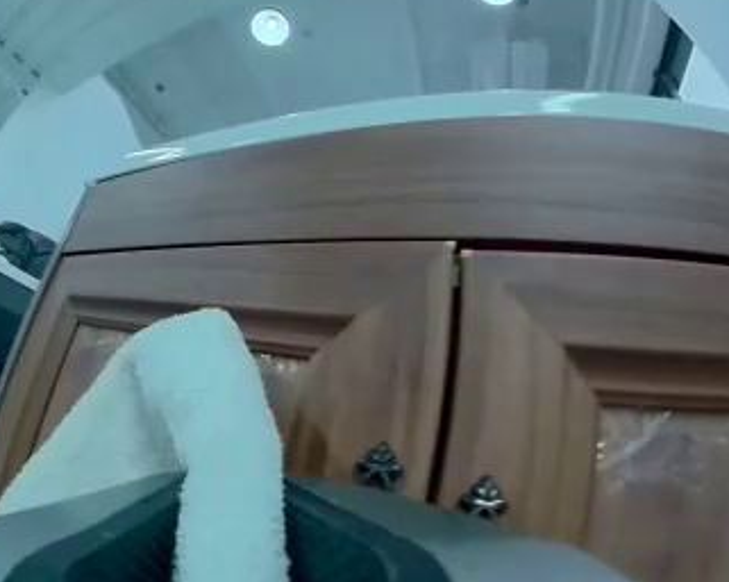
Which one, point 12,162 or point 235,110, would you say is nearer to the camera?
point 12,162

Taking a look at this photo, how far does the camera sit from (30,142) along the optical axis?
1.830 metres

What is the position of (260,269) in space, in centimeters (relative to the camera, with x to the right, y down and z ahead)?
(-4.7, -1.0, 15.4)

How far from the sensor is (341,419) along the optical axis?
0.122 m

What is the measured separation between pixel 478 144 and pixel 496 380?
10.7 cm

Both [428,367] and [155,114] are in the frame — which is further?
[155,114]

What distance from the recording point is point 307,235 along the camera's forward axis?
157mm

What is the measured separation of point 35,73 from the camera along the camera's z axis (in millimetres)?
1893

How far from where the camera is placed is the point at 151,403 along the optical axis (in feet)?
0.291

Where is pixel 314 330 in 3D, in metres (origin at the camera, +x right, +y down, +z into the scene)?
(-0.019, 0.016, 0.138)

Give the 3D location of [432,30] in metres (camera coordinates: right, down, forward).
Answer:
(1.293, -3.834, 4.703)

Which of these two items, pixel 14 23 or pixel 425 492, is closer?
pixel 425 492

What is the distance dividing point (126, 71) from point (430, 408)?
298.35 inches

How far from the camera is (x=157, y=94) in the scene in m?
5.399

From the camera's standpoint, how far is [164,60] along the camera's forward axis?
4.712 m

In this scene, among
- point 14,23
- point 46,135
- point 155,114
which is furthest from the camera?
point 155,114

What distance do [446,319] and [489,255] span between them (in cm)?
3.1

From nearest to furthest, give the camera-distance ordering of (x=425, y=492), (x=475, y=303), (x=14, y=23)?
(x=425, y=492)
(x=475, y=303)
(x=14, y=23)

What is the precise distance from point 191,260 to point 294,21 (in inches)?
240.25

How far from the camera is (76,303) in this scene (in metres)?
0.171

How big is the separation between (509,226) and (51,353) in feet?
0.881

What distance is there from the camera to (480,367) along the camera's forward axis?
12.2cm

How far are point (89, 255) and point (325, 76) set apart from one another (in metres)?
6.506
